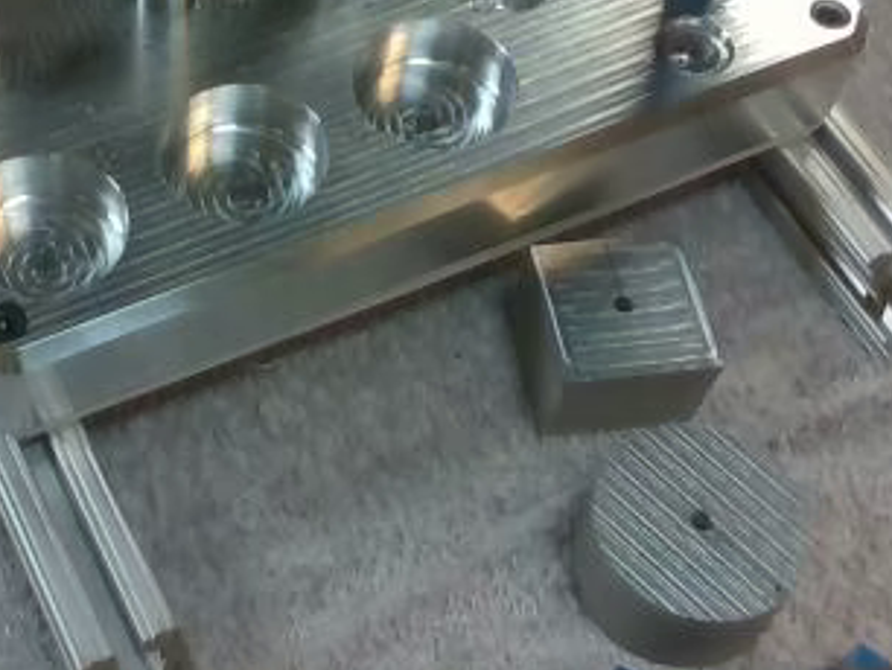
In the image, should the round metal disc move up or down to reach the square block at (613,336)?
up
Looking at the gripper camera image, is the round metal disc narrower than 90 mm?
yep
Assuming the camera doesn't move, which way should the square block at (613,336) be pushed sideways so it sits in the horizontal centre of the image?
left
